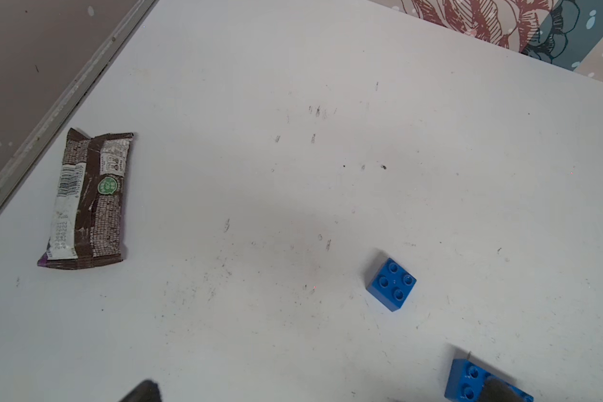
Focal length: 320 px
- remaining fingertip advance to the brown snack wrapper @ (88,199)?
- ~0.193 m
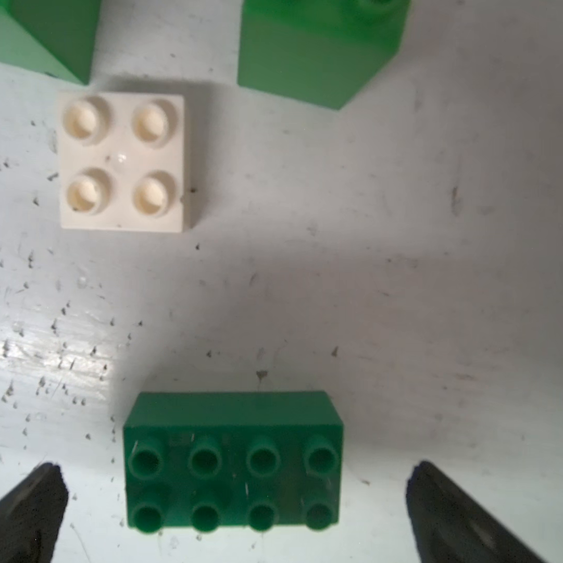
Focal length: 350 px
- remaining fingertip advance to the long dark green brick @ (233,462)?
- ~0.006 m
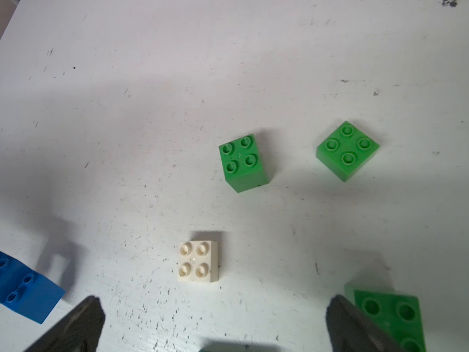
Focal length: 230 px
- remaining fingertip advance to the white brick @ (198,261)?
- ~0.083 m
